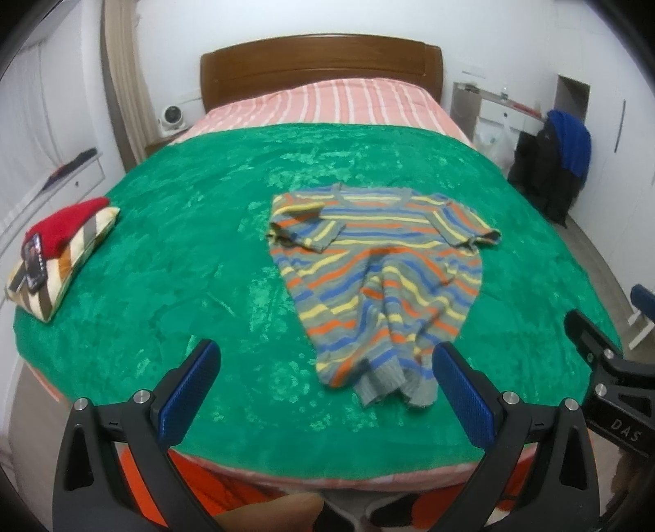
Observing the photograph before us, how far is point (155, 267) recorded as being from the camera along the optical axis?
1.257 ft

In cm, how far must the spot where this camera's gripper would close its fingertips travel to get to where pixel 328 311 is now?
17.5

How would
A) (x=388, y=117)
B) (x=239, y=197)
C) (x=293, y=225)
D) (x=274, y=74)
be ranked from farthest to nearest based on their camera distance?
(x=274, y=74)
(x=388, y=117)
(x=239, y=197)
(x=293, y=225)

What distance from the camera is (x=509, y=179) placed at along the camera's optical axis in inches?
57.02

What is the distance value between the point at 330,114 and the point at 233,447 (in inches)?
55.52

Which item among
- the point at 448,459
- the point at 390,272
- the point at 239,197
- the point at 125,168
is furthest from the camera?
the point at 125,168

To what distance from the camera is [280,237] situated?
42.1 cm

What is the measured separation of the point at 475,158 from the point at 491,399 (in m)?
0.970

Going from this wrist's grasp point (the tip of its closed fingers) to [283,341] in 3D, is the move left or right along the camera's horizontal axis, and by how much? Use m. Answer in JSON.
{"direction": "left", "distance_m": 0.049}

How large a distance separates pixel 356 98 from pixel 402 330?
1439 mm

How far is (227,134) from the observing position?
966 millimetres

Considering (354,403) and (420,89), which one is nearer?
(354,403)

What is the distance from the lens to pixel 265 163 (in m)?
0.674

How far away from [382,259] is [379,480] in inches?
11.23

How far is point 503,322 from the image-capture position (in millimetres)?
295

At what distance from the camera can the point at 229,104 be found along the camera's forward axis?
4.666 feet

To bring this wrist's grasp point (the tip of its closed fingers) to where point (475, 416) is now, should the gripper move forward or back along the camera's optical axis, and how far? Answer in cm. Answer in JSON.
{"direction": "back", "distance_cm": 6.4}

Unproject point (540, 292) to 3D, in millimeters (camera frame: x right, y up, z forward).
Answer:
(384, -39, 325)

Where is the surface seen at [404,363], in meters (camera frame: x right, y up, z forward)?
(0.077, -0.089, 0.224)

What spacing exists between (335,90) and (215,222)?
1.288m

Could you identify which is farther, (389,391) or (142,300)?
(142,300)

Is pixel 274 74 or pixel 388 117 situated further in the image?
pixel 274 74

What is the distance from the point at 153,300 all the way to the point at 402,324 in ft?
1.188

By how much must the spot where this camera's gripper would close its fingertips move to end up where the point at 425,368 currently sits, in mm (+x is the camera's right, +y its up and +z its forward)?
(102, -64, 96)

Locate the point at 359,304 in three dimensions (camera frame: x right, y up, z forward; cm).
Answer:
(4.3, -4.2, 30.7)

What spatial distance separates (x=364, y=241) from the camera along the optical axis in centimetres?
41.7

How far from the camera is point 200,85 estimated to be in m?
1.387
